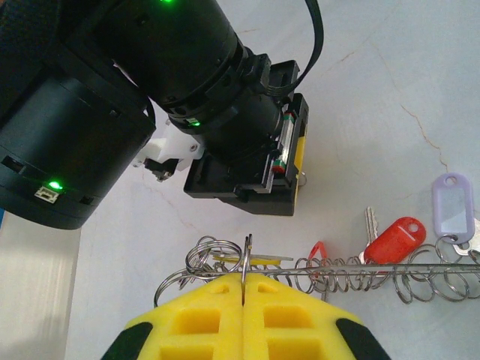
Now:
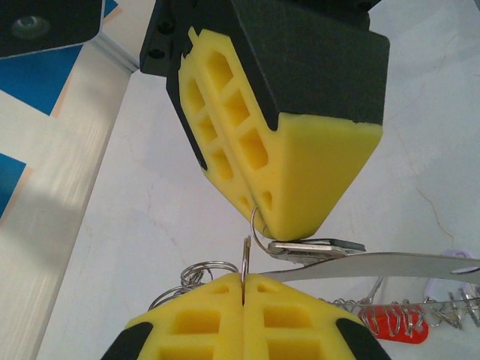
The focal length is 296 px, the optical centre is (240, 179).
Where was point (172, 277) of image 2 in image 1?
[173, 239]
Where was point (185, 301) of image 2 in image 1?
on the gripper
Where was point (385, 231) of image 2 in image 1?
[372, 155]
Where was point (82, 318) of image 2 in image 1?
[100, 292]
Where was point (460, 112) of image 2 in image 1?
[441, 12]
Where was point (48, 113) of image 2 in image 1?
hidden
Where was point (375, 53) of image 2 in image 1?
moved
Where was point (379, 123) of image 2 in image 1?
moved
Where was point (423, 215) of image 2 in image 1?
[409, 132]
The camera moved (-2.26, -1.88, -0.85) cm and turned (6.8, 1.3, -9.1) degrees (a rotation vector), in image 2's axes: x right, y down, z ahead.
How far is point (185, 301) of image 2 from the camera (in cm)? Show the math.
Match in image 1: it moves with the camera, so can't triangulate
Estimated depth ≈ 7.3 cm
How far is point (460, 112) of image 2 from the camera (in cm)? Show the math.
Match in image 1: (441, 12)
Lens distortion: small
Corrected for the turn = (441, 12) rotated by (-6.8, -1.3, 9.1) degrees = (441, 88)
Shift in y = 88 - 112 = -24 px
Pixels from centre = 88 - 179 = -91 px
Depth = (focal length * move down - pixels from centre * move ahead) / shift = (296 * (-1.88) - (-91) * (-0.85)) / (-24) = (-556.48 - 77.35) / (-24) = -633.83 / (-24) = 26.4 cm
